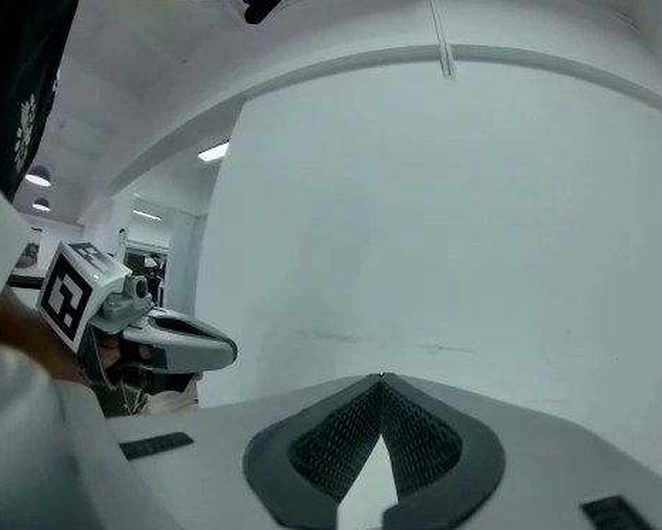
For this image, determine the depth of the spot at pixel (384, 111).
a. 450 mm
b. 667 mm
b

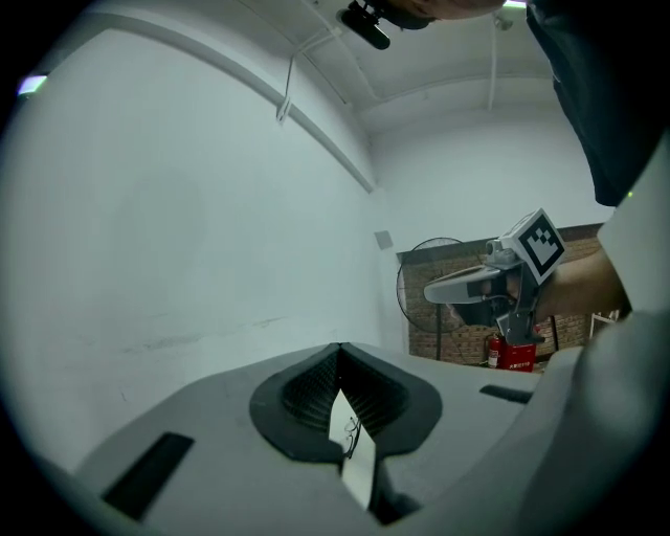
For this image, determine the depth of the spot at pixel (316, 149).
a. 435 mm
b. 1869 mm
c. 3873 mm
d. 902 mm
d

